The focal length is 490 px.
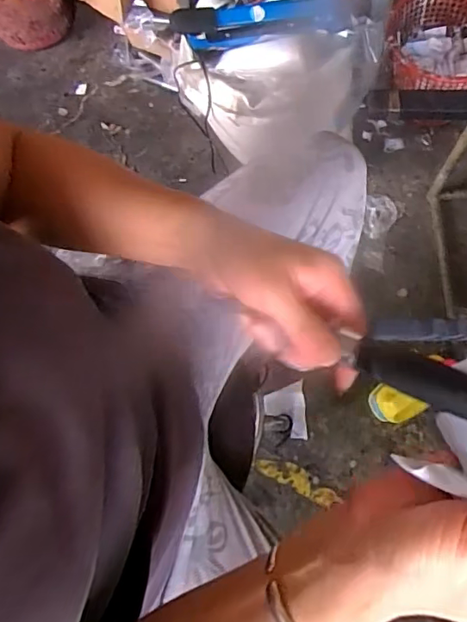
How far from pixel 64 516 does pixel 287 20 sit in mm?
768

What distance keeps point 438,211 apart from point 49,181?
0.958 m

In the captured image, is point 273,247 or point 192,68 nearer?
point 273,247

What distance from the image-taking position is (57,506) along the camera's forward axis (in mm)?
278

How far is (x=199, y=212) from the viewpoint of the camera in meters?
0.344

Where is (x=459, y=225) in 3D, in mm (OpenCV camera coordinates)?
(549, -208, 1105)

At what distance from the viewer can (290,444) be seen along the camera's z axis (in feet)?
3.536

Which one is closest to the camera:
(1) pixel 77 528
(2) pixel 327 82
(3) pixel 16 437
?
(3) pixel 16 437

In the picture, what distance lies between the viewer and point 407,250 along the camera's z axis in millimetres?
1104

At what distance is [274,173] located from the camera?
54.1 cm

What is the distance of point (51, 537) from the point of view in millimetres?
273

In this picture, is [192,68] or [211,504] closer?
[211,504]

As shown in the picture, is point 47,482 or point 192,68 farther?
point 192,68

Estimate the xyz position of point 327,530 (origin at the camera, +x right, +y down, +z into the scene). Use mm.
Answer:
(55, 116, 294)

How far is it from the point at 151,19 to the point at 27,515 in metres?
1.218

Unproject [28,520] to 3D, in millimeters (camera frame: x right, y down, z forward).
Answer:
(-88, 89, 263)

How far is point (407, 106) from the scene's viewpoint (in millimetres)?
636

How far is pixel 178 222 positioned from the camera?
0.347m

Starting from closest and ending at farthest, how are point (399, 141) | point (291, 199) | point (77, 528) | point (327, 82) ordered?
point (77, 528) < point (291, 199) < point (327, 82) < point (399, 141)

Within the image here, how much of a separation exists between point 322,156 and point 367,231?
634 millimetres

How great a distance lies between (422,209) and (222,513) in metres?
0.839

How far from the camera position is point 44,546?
26.9 centimetres

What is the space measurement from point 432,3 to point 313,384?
0.908m
